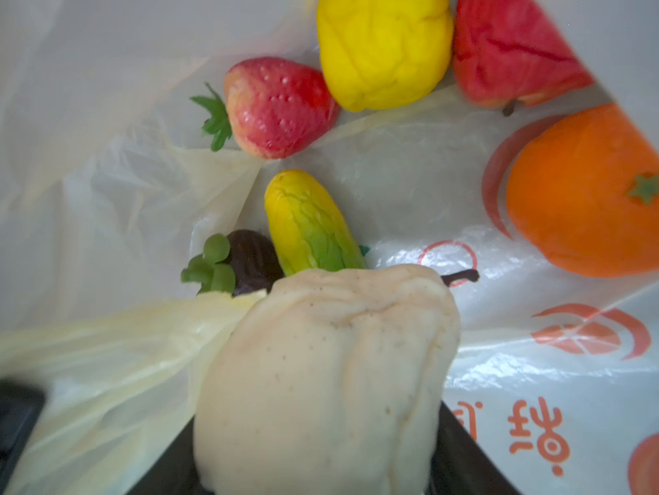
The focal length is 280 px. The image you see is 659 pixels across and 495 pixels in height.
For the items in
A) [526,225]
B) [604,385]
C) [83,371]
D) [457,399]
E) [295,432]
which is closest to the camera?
[295,432]

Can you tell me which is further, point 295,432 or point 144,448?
point 144,448

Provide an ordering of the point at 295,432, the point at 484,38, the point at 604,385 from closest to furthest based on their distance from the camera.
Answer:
the point at 295,432, the point at 484,38, the point at 604,385

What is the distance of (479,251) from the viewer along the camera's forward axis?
171 mm

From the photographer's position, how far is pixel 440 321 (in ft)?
0.275

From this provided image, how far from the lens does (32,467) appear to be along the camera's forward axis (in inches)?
3.23

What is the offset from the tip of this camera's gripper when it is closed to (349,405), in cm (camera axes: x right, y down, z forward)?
(0.7, -1.5, -3.4)

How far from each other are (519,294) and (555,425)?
0.070m

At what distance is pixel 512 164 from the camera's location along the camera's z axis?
6.14 inches

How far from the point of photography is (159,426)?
0.099 metres

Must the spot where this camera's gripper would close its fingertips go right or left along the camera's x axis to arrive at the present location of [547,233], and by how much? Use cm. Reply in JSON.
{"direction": "right", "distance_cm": 9.9}

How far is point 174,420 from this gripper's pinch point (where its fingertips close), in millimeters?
55

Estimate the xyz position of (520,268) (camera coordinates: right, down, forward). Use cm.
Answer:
(11.1, 1.1, 16.4)

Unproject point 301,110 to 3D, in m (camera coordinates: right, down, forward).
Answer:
(-0.017, -0.078, 0.167)

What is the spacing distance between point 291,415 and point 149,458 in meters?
0.070

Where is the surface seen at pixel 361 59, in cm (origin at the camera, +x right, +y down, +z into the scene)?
(1.4, -7.9, 12.3)

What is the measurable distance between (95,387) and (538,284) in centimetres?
21.0

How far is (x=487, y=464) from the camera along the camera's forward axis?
0.209 feet

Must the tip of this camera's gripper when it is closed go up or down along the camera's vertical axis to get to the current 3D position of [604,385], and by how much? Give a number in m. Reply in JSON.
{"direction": "down", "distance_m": 0.020}

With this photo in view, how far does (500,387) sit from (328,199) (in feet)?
0.504

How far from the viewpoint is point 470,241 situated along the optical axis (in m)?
0.171

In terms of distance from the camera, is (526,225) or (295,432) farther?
(526,225)

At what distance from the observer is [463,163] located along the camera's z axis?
16.5 centimetres

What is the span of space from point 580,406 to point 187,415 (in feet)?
0.650

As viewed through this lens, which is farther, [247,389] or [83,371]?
[83,371]

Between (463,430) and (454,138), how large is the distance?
14.5cm

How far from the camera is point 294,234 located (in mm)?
162
